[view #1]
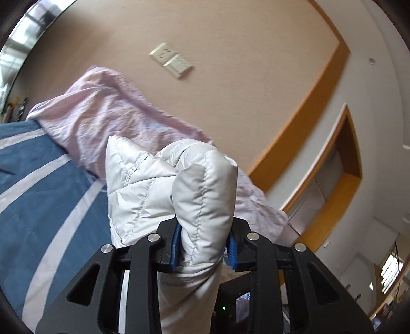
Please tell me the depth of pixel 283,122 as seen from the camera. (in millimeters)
717
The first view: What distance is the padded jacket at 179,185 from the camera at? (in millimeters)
82
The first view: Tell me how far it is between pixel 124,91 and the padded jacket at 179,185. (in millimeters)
507
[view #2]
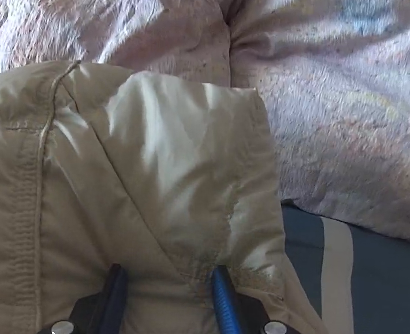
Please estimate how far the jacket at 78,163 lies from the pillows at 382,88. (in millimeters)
234
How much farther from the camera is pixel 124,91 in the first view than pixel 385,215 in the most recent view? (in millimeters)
199
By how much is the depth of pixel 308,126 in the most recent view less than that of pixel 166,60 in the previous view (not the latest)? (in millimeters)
280
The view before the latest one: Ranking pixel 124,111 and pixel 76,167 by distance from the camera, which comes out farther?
pixel 124,111
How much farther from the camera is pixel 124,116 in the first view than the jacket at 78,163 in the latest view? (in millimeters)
302
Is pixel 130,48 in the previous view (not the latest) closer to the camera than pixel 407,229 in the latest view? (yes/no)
no
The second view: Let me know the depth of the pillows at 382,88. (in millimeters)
204
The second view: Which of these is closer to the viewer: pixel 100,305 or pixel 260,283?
pixel 100,305
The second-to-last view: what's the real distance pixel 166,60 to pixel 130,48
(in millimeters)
174
